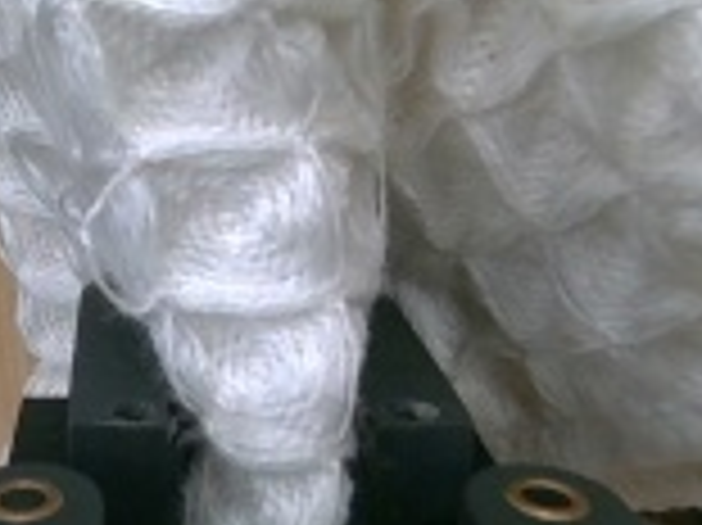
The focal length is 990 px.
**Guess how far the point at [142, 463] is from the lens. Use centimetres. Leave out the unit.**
7.6

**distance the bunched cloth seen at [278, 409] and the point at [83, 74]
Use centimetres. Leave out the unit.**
3.0

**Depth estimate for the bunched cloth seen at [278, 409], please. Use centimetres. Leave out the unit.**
7.7

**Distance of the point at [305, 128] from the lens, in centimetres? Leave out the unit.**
7.7

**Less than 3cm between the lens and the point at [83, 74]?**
no

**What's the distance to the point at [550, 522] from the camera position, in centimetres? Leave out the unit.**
7.4

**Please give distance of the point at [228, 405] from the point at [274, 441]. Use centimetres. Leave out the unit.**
0.4

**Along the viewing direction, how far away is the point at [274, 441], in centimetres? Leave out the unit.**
7.7

